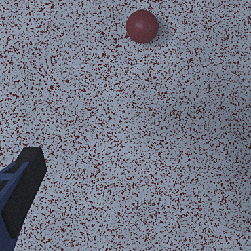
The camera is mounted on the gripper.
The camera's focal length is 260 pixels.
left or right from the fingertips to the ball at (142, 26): left
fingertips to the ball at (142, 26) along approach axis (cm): 23
